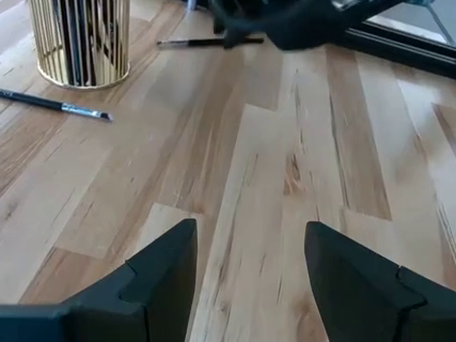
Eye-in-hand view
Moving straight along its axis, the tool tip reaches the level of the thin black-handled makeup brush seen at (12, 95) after 7 inches.
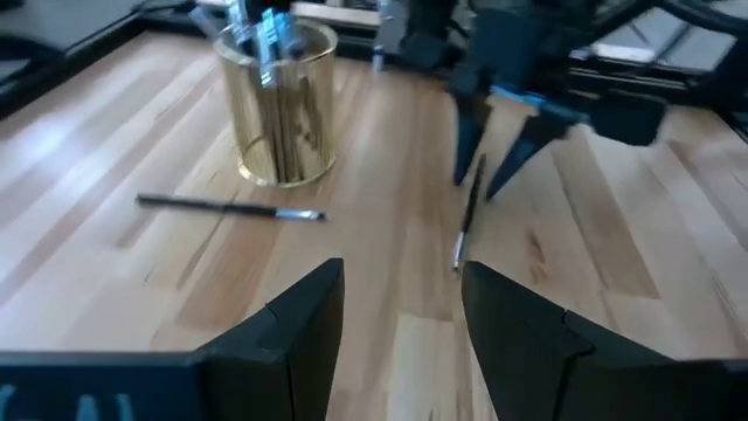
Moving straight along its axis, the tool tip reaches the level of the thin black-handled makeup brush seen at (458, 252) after 6 inches.
